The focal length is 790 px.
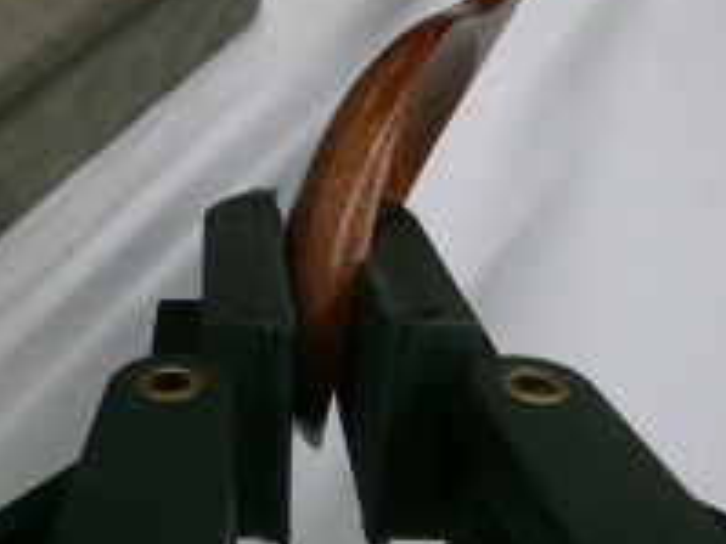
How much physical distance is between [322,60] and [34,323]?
0.10 metres

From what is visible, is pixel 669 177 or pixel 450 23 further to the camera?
pixel 669 177

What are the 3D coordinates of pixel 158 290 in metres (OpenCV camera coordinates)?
(-0.044, 0.004, 0.165)

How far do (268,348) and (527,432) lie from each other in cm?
2.5

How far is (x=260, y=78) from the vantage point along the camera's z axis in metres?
0.20

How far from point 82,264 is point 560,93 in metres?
0.13

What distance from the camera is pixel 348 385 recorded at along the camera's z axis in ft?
0.31

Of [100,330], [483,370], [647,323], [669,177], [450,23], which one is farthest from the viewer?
[669,177]

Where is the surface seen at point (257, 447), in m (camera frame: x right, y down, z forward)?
(-0.011, 0.018, 0.081)

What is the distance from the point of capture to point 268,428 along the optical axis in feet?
0.27

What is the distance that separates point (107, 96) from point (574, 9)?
133 millimetres

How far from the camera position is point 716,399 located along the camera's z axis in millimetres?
172

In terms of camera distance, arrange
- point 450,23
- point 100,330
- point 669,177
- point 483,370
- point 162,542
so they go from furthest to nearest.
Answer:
point 669,177
point 100,330
point 450,23
point 483,370
point 162,542

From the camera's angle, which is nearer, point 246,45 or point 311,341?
point 311,341

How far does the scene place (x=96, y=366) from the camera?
155 mm

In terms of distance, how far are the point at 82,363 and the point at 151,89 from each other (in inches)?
2.69

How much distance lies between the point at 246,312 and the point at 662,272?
0.426 ft

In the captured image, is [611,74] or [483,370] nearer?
[483,370]

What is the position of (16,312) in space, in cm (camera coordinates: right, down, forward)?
(-7.3, 0.9, 15.7)

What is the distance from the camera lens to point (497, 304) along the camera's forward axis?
175 millimetres

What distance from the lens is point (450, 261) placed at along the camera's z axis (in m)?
0.18

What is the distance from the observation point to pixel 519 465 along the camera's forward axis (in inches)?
2.59

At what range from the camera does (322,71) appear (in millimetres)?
203
